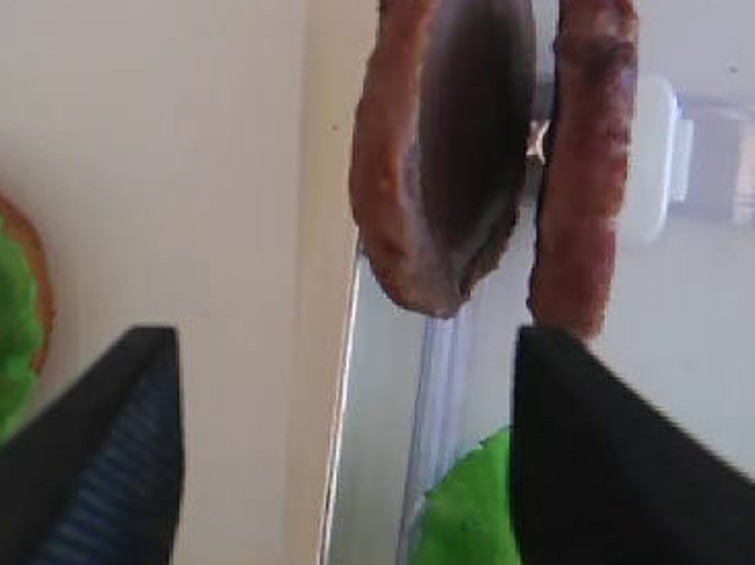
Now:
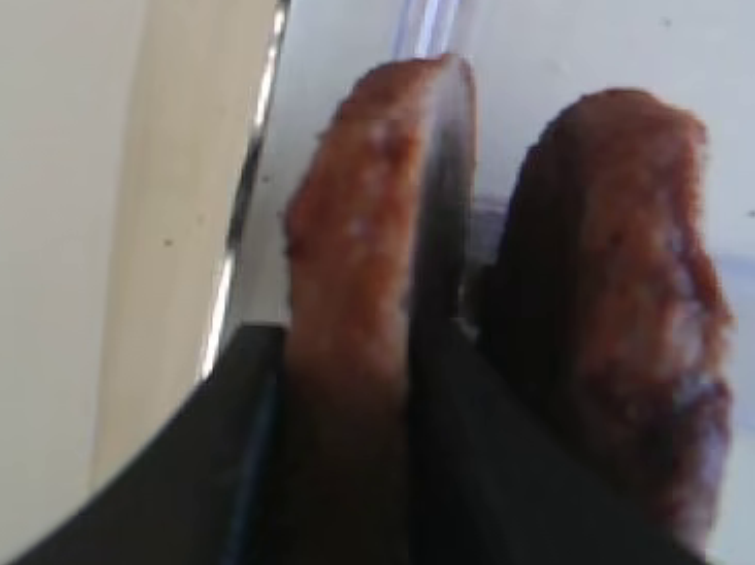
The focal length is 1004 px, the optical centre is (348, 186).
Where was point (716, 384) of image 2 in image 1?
[625, 42]
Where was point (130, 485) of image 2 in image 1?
on the gripper
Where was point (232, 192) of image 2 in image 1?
hidden
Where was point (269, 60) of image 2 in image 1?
hidden
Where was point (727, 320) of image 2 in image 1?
[634, 18]
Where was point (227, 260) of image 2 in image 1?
hidden
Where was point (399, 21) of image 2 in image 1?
out of view
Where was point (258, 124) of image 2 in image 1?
hidden
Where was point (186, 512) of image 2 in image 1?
on the gripper
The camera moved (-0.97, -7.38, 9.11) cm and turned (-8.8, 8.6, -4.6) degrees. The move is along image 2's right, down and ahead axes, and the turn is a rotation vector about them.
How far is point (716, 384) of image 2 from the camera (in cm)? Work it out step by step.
In image 1: (625, 42)
Lens distortion: small
With the camera's turn undone = (625, 42) rotated by (8.8, -8.6, 4.6) degrees = (491, -96)
Disparity in y = -96 − 384 = -480 px
Pixels from centre = -96 − 186 = -282 px
Depth = (focal length × move down − pixels from centre × move ahead) / disparity = (1004 × (-7.38) − (-282) × 9.11) / (-480) = (-7409.52 − (-2569.02)) / (-480) = -4840.5 / (-480) = 10.1 cm
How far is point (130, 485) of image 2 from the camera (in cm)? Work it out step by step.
In image 1: it moves with the camera, so can't triangulate
Depth ≈ 8.2 cm
